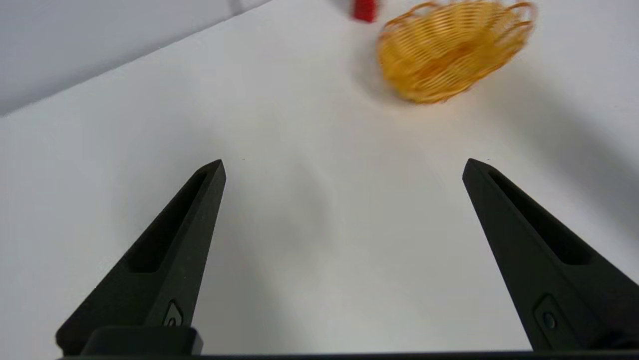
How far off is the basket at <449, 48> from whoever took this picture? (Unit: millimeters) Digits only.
363
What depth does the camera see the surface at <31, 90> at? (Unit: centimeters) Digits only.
41
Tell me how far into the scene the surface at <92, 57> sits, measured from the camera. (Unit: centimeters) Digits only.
41
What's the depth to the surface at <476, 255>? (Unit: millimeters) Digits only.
287
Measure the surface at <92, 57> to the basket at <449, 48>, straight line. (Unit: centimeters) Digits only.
44
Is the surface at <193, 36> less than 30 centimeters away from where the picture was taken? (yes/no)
no
